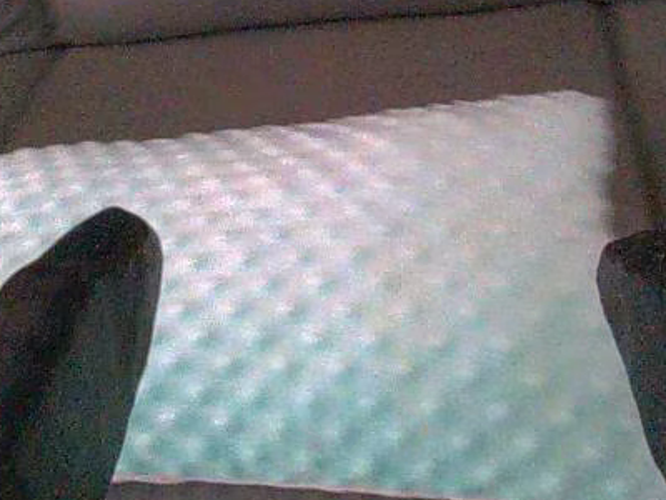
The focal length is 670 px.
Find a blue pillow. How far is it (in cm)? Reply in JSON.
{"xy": [307, 320], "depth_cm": 30.7}
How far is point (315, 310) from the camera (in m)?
0.31
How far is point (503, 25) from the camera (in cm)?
57.7
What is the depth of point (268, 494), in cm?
34.3
